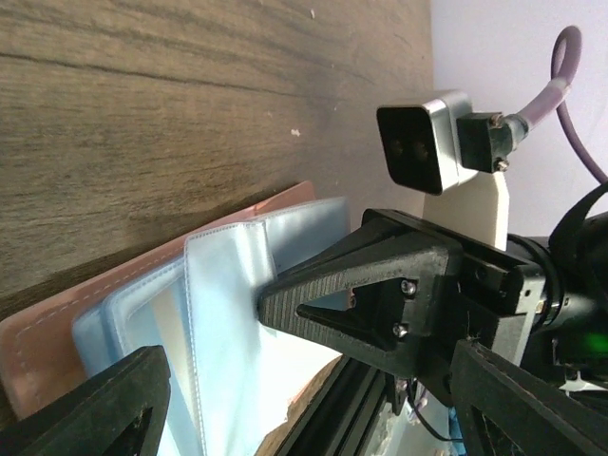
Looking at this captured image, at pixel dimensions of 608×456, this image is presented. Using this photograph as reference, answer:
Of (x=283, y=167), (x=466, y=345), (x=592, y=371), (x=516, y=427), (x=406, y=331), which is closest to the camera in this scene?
(x=516, y=427)

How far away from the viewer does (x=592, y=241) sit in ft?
0.59

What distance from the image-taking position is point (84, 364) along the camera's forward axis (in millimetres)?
95

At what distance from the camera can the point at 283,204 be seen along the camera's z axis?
0.616ft

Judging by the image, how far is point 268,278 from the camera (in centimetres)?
15.7

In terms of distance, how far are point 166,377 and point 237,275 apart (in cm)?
5.3

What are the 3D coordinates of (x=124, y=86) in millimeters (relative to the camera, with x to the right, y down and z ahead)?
(-55, -43, 111)

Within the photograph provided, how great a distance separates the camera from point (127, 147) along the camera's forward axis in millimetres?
112

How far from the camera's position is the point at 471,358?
8.4cm

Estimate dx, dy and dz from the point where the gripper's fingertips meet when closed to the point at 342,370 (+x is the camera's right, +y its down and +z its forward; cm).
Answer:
(2.5, 6.9, 17.9)

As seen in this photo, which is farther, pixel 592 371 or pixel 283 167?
pixel 592 371

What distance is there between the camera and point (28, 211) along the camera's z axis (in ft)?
0.29

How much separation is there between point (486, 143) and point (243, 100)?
103 millimetres

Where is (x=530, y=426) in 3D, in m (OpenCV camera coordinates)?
(0.038, 0.033, 0.063)

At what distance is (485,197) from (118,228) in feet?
0.49

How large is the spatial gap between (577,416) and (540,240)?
18.2cm

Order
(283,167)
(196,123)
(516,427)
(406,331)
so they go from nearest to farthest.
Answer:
(516,427) → (196,123) → (406,331) → (283,167)

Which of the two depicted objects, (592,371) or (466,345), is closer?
(466,345)

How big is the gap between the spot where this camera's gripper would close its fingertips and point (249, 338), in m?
0.06

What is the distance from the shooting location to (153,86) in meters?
0.12

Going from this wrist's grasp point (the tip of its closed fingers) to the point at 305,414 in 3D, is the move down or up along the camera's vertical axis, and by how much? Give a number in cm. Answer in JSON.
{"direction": "down", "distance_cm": 7.5}

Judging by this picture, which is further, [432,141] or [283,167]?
[283,167]

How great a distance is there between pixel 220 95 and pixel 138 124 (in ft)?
0.14

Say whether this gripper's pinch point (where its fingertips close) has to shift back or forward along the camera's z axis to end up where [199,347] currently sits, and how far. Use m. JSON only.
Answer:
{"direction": "forward", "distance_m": 0.032}

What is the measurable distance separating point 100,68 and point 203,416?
4.57 inches

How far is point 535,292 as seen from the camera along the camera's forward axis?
145 millimetres

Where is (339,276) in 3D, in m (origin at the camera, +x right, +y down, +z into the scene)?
(0.013, 0.019, 0.152)
